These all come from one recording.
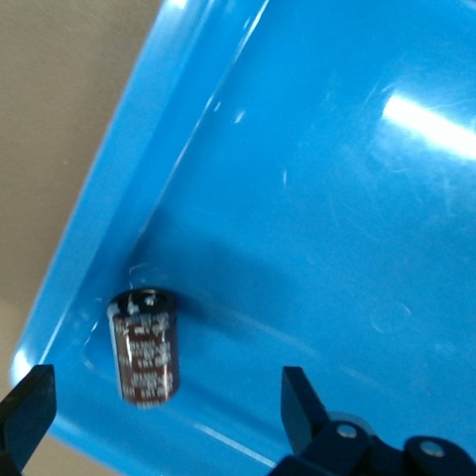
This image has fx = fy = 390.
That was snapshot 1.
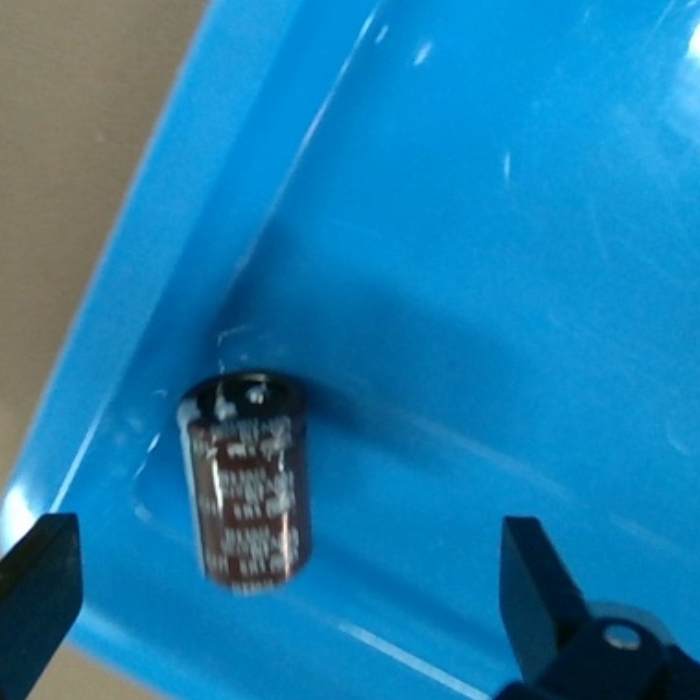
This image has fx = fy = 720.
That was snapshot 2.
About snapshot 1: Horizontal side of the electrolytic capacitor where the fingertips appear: right
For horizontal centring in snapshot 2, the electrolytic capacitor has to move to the right.
